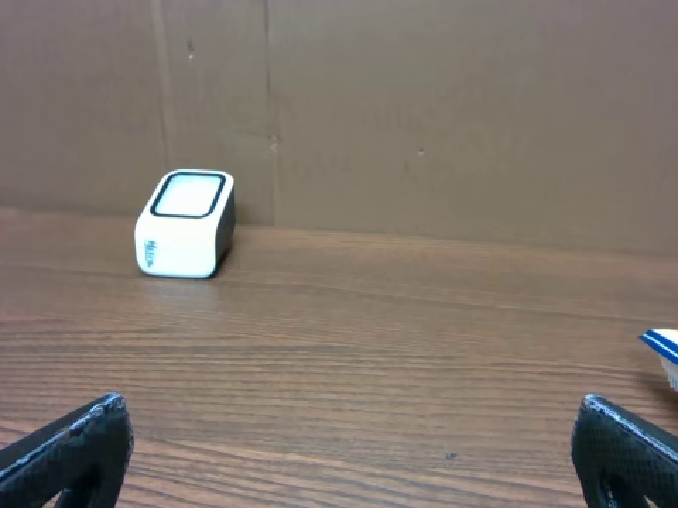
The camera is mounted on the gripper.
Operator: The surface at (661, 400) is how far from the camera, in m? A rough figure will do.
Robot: 0.35
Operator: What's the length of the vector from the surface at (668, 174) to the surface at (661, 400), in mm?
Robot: 333
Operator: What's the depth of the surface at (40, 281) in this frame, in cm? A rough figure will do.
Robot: 50
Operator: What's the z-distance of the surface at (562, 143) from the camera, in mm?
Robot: 557
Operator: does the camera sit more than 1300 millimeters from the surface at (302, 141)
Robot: no
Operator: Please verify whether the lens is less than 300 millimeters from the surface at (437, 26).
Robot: no
